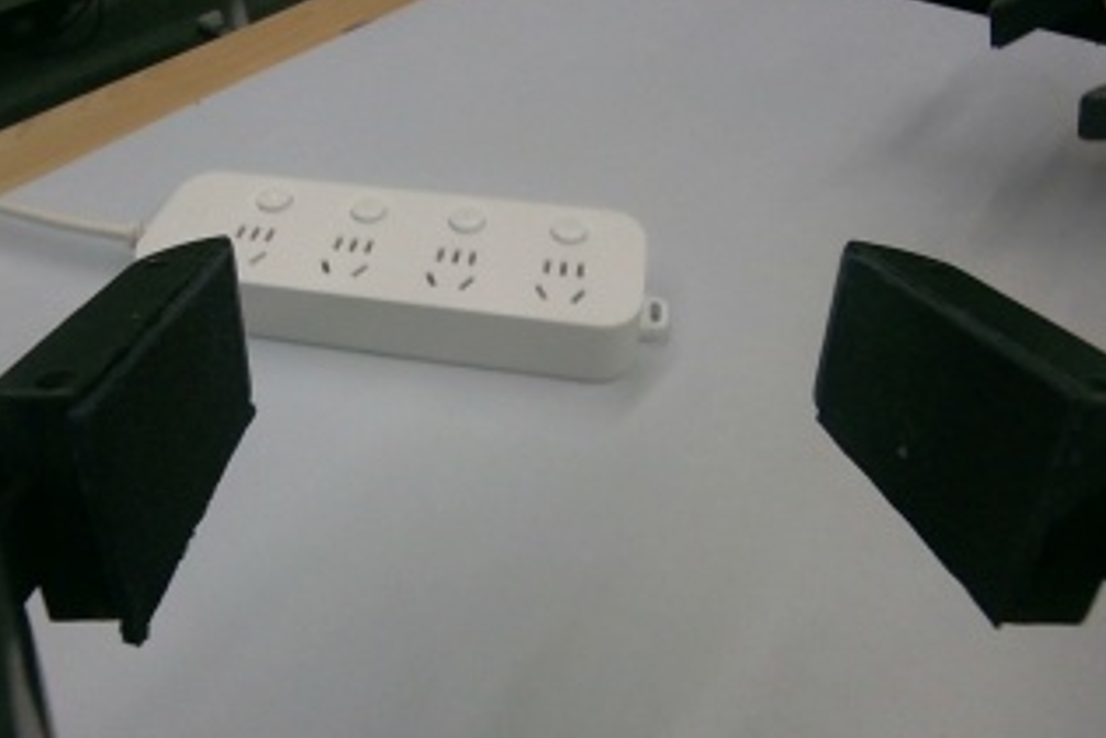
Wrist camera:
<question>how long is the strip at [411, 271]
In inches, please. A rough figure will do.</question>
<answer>I make the strip at [411, 271] about 9 in.</answer>
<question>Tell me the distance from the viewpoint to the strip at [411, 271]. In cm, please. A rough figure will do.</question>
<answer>30 cm.</answer>
